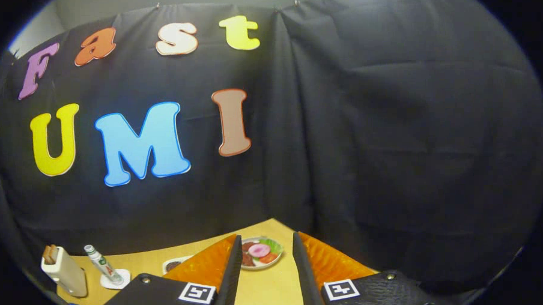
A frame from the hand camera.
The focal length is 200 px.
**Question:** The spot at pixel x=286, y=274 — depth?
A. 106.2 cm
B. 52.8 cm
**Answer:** B. 52.8 cm

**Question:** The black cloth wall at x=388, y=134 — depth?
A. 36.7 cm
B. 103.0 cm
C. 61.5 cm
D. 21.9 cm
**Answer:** C. 61.5 cm

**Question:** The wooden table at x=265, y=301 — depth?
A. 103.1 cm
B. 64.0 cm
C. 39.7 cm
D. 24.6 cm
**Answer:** C. 39.7 cm

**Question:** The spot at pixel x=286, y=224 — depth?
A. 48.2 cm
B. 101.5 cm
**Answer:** B. 101.5 cm

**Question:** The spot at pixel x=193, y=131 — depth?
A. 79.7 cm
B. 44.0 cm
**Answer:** A. 79.7 cm

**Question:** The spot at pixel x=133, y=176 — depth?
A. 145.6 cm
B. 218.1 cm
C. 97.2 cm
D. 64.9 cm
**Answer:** D. 64.9 cm

